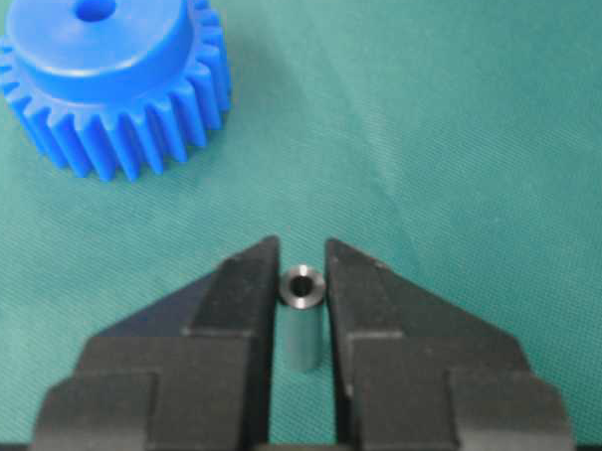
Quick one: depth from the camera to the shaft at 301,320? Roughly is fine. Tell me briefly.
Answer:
The shaft at 301,320 is at a depth of 0.15 metres.
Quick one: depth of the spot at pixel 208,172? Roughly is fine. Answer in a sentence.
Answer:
The spot at pixel 208,172 is at a depth of 0.23 metres.
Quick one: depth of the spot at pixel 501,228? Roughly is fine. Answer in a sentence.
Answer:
The spot at pixel 501,228 is at a depth of 0.22 metres.
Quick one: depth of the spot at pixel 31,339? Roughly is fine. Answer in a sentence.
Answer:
The spot at pixel 31,339 is at a depth of 0.20 metres.
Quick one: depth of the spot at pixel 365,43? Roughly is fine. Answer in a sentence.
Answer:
The spot at pixel 365,43 is at a depth of 0.26 metres.
